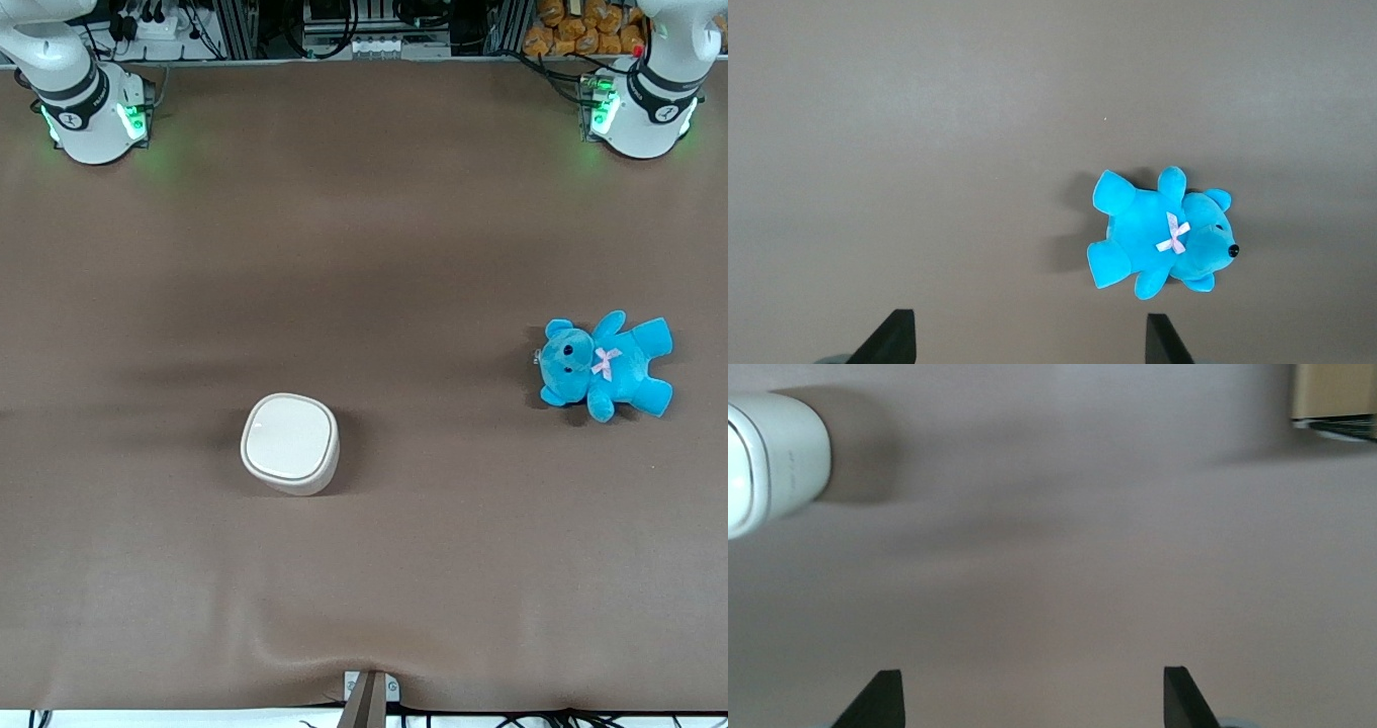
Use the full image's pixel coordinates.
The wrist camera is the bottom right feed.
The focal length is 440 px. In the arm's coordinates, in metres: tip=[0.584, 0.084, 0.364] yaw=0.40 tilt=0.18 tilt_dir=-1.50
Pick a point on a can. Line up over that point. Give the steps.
Can: pixel (759, 467)
Where the gripper would land: (1076, 466)
Error right in the picture ≈ -0.278 m
Error up in the picture ≈ 0.028 m
Picture right, in the arm's axes = (cos(yaw), sin(yaw)) = (cos(0.40), sin(0.40)) = (0.921, 0.389)
Picture up, in the arm's axes = (-sin(yaw), cos(yaw)) = (-0.389, 0.921)
Move = error right × picture right + error up × picture up = -0.278 × (0.921, 0.389) + 0.028 × (-0.389, 0.921) = (-0.267, -0.082) m
New position = tip + move = (0.584, 0.084) + (-0.267, -0.082) = (0.317, 0.002) m
Distance to move = √((-0.267)² + (-0.082)²) = 0.279 m
Lined up to begin with (within 0.02 m)? 0.279 ≥ 0.02, so no
